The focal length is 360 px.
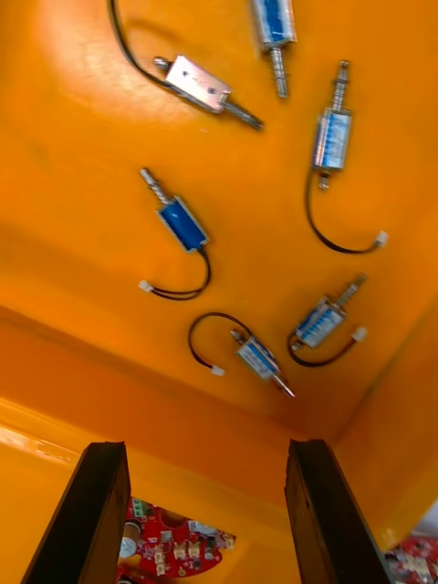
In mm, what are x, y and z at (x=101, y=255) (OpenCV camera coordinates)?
(-66, -17, 217)

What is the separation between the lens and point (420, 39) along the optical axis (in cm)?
17.8

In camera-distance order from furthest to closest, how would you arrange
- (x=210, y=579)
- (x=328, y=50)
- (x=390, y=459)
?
1. (x=210, y=579)
2. (x=390, y=459)
3. (x=328, y=50)

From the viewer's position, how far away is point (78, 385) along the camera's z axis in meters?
0.204

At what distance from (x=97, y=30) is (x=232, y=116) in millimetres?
80

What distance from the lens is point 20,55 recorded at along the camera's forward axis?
0.184 m

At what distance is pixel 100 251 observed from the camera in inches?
8.52

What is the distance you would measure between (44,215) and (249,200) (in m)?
0.121

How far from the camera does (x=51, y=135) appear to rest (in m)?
0.197

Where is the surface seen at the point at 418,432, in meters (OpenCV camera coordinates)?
(0.115, 0.082, 0.195)

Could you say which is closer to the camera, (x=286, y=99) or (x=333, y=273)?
(x=286, y=99)

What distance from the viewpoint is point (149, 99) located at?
190 mm

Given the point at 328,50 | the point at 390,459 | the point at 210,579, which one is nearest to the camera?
the point at 328,50

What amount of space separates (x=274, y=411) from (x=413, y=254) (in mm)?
136

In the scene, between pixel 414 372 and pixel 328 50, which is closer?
pixel 328 50

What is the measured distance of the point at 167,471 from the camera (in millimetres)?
186

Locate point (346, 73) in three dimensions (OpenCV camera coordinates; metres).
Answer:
(0.068, -0.105, 0.177)

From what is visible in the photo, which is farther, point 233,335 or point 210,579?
point 210,579

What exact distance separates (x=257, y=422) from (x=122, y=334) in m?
0.110

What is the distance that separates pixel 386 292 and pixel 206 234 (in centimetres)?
11.6

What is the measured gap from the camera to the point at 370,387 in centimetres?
24.0

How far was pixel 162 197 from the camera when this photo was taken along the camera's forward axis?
197 millimetres

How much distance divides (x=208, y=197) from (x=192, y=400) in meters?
0.131
